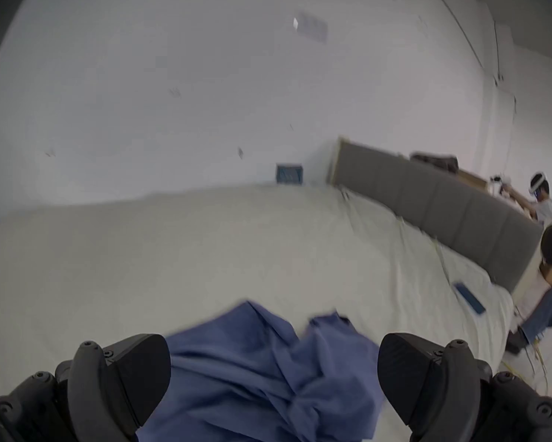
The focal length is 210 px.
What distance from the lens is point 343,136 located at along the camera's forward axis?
128.5 centimetres

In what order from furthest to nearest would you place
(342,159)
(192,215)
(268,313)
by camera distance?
(342,159), (192,215), (268,313)

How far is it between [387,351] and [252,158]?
3.600 ft

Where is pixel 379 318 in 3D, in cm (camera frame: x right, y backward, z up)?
(23.4, -40.0, -21.5)

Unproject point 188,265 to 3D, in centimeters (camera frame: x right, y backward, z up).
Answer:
(-21.5, -47.7, -10.5)

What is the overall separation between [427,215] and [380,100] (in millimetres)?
1050

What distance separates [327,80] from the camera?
3.482ft

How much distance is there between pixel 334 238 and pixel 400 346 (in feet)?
2.098

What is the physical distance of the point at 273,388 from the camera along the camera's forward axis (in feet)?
0.738

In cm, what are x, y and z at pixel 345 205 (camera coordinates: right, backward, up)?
(33.3, -97.5, 7.6)

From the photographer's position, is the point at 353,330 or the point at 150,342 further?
the point at 353,330

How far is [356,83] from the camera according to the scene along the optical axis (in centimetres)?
114.7

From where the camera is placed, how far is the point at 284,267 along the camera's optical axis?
1.708ft

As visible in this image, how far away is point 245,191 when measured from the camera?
3.368 ft

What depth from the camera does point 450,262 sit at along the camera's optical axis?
586mm

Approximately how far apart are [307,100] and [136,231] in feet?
3.517

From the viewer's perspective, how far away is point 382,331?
1.210 ft

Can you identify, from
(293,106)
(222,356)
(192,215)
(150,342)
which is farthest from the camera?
(293,106)

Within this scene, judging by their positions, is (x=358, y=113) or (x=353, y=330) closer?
(x=353, y=330)

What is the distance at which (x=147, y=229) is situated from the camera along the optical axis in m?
0.604

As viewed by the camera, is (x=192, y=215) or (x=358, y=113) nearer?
(x=192, y=215)

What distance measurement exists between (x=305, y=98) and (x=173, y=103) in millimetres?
698

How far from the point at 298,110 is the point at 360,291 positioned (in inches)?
39.41
